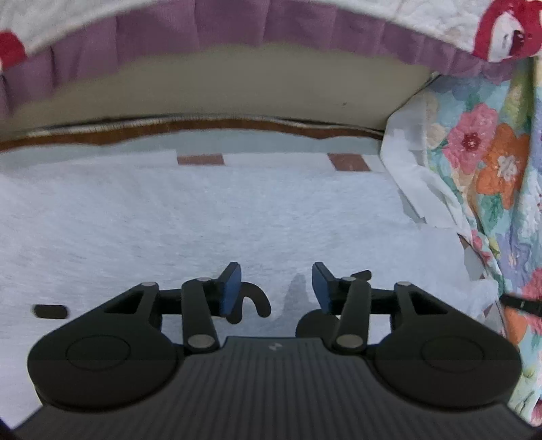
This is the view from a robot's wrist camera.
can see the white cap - no
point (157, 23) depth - 5.1 inches
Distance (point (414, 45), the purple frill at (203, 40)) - 7.7 inches
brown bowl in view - no
